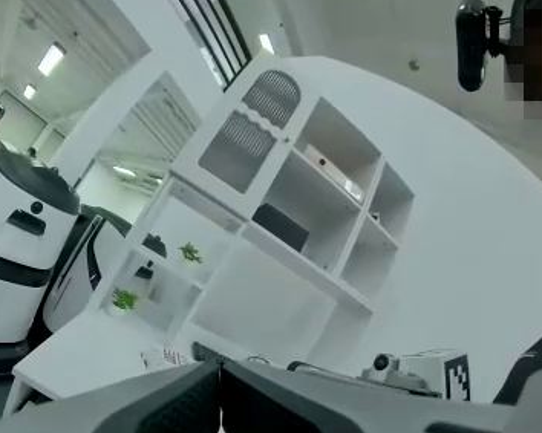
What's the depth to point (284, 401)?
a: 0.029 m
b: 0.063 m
b
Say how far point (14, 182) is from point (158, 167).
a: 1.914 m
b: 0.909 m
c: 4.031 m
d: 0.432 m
c
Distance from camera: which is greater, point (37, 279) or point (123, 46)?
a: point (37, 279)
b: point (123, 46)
b
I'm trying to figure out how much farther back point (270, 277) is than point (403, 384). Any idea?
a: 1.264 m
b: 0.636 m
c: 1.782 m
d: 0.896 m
d
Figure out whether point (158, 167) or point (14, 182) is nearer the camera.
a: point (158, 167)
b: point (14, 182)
b
